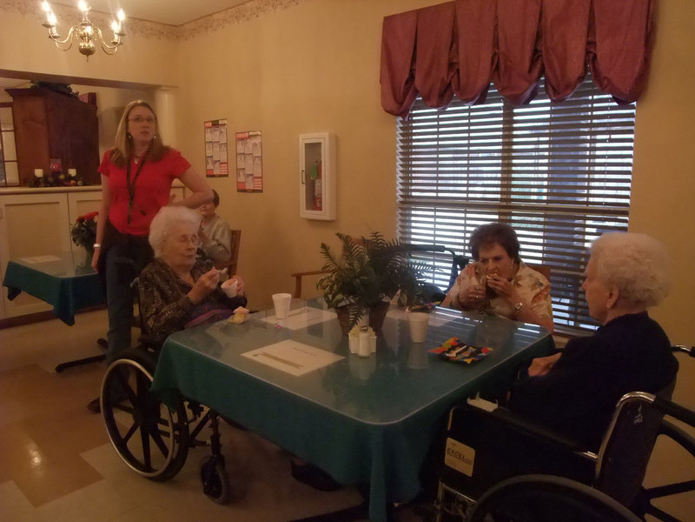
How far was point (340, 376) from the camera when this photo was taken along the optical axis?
1522mm

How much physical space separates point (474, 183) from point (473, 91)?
0.56 m

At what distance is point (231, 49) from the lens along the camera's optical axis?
468cm

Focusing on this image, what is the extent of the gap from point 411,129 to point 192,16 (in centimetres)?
256

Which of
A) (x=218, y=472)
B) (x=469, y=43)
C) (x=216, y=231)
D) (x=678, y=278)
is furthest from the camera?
(x=216, y=231)

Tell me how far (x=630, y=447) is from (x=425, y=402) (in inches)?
19.5

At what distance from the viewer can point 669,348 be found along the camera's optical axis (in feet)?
4.48

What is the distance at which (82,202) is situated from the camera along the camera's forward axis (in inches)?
192

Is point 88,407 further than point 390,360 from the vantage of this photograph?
Yes

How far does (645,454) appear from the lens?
1403mm

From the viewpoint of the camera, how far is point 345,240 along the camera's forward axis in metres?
1.79

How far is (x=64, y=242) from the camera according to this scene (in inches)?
189

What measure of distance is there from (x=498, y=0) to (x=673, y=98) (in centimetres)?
105

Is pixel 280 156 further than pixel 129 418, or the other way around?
pixel 280 156

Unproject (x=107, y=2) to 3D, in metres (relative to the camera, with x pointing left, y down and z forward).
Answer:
(1.96, -2.10, 4.37)

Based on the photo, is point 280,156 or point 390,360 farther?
point 280,156

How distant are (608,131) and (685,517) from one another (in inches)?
70.6

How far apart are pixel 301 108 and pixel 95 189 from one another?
86.1 inches

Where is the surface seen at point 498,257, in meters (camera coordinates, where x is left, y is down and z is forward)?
(-0.65, -0.01, 2.33)

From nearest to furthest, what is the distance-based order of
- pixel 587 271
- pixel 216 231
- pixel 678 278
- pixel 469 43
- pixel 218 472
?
1. pixel 587 271
2. pixel 218 472
3. pixel 678 278
4. pixel 469 43
5. pixel 216 231

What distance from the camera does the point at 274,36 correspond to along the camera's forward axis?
4.30 meters

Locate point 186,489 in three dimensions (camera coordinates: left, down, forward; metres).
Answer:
(0.67, 0.95, 2.23)

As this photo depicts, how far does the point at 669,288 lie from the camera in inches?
57.0
